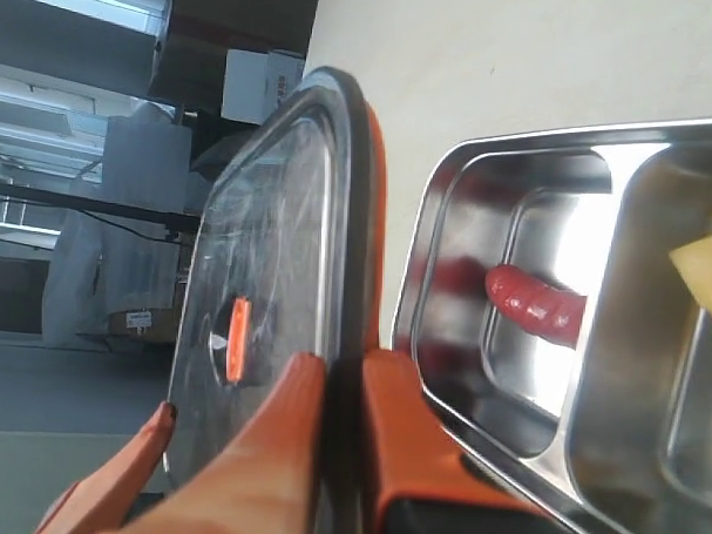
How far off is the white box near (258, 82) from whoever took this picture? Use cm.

about 150.8cm

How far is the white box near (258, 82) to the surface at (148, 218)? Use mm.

about 456mm

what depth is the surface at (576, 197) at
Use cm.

about 32.0cm

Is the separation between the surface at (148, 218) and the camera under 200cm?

yes

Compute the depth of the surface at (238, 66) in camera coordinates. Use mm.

about 1474mm

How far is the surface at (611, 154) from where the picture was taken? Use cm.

about 24.3cm

